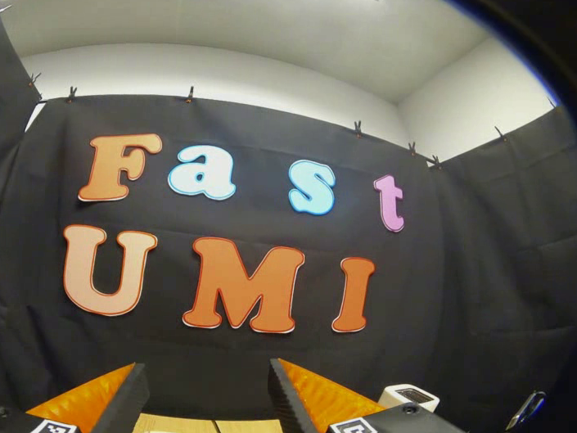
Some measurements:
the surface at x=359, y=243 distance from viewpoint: 94.9 centimeters
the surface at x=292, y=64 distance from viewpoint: 272.3 centimeters
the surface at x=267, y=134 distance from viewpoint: 101.0 centimeters
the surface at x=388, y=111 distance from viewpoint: 300.3 centimeters
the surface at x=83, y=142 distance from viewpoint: 73.1 centimeters
